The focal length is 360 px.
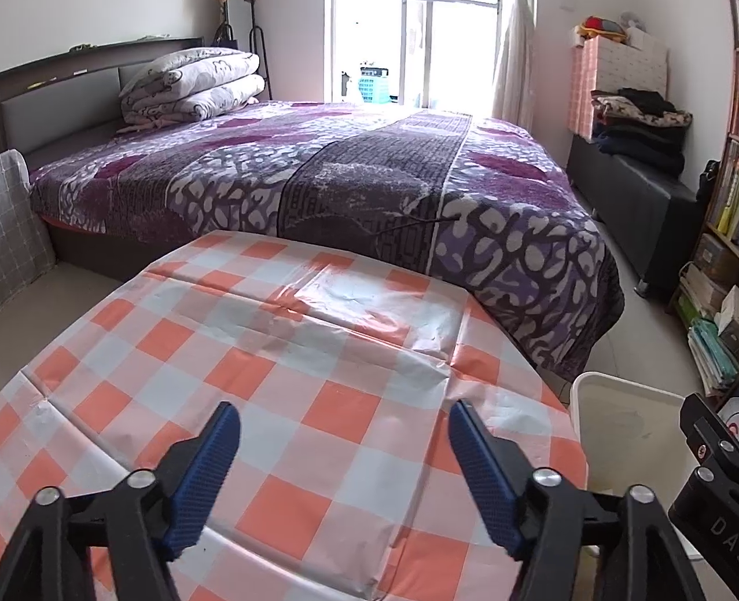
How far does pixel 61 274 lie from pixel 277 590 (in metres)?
1.327

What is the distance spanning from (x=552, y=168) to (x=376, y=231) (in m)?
0.571

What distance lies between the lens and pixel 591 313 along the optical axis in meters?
0.477

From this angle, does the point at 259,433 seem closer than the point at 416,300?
Yes

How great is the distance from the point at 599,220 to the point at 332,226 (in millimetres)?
1603

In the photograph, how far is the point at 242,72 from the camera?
1.563 m

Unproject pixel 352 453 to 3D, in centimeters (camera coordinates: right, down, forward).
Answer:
(-1.3, 12.5, 27.4)

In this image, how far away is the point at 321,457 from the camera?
269mm

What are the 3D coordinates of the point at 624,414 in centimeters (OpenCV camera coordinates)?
(33.1, 13.9, 35.4)

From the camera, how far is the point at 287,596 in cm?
17.3

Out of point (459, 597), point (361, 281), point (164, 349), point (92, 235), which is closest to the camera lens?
point (459, 597)

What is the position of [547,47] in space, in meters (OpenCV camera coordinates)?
(1.173, -1.631, 1.647)

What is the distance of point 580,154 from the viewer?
1760 mm

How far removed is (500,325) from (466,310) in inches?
5.17

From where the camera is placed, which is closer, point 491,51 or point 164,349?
point 164,349

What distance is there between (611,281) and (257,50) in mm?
2829

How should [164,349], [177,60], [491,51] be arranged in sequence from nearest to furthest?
[164,349] < [177,60] < [491,51]

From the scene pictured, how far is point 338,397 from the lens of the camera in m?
0.321

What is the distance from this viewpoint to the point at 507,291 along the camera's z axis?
500 mm

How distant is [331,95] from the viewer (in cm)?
236.0

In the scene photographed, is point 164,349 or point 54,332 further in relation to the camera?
point 54,332

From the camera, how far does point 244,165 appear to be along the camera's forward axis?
63.8cm

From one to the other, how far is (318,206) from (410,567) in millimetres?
502
